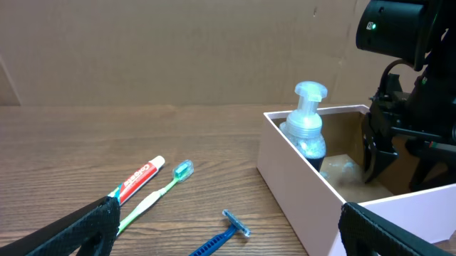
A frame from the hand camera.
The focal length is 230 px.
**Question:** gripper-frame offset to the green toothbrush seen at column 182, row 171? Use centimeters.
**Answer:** 7.0 cm left, 14.0 cm down, 21.6 cm forward

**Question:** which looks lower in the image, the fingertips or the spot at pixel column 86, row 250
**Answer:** the spot at pixel column 86, row 250

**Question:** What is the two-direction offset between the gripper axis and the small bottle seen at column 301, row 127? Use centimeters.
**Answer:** 8.7 cm right, 4.8 cm down

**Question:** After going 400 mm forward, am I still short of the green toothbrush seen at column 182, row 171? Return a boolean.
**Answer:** false

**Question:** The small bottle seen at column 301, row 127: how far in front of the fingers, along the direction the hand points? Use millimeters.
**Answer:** 179 mm

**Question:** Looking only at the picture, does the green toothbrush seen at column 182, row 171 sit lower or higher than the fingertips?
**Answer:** higher

